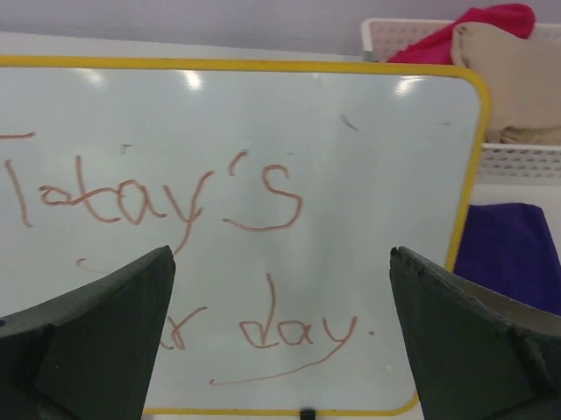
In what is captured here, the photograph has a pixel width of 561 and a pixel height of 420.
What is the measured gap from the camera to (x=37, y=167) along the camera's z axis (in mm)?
230

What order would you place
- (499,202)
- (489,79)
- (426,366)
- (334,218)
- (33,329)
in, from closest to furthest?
(33,329)
(426,366)
(334,218)
(489,79)
(499,202)

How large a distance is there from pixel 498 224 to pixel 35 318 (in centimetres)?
44.4

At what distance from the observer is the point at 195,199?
0.24 m

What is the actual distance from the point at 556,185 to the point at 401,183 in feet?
1.14

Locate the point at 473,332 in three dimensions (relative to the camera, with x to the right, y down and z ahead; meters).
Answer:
(0.043, 0.027, 0.083)

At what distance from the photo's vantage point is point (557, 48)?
0.46 metres

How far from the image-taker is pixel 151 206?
240mm

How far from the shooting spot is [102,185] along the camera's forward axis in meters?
0.23

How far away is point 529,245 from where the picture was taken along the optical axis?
1.322 ft

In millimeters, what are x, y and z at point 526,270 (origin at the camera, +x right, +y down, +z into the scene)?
(258, 64, 392)

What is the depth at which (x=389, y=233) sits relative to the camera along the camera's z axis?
0.25 m

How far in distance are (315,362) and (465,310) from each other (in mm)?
226

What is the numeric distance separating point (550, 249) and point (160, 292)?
424 millimetres

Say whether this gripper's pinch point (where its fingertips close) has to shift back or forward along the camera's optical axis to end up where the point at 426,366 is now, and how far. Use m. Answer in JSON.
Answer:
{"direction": "back", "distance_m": 0.039}

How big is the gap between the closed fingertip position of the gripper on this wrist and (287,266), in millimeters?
110

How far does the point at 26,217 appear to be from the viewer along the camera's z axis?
24.3 cm

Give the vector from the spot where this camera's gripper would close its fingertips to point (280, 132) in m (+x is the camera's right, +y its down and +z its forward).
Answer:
(0.000, -0.062, 0.070)

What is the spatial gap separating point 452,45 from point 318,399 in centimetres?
40.6

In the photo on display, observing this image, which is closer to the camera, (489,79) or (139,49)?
(489,79)

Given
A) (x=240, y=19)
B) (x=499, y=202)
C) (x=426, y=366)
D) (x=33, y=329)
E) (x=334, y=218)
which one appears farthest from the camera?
(x=240, y=19)

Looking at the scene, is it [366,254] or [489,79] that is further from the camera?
[489,79]

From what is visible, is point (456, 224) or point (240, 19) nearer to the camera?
point (456, 224)

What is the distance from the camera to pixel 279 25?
1.835 ft

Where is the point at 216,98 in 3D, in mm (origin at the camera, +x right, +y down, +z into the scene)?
(-35, -62, 212)

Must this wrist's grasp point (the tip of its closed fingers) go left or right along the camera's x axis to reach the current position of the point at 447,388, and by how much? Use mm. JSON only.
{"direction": "right", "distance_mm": 43}

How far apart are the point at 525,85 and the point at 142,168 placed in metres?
0.40
